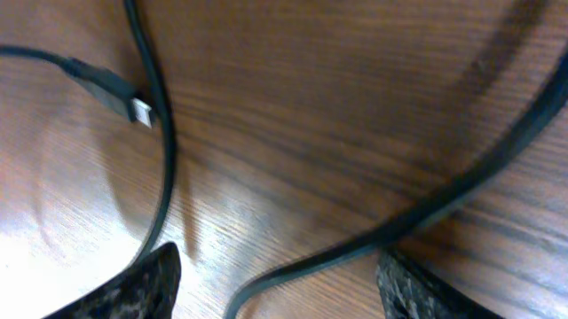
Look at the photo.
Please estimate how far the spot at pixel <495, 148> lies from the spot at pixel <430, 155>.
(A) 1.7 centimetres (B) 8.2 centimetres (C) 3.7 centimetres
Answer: (A)
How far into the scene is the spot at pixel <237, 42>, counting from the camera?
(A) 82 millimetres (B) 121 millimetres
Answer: (B)
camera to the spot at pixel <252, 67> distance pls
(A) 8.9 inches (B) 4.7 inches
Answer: (B)
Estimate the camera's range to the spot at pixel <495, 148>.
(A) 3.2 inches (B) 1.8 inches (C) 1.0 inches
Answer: (A)
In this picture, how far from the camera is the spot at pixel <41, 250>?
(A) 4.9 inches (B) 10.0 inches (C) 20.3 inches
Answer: (B)
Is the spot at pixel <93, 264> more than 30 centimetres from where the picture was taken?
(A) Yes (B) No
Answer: (B)
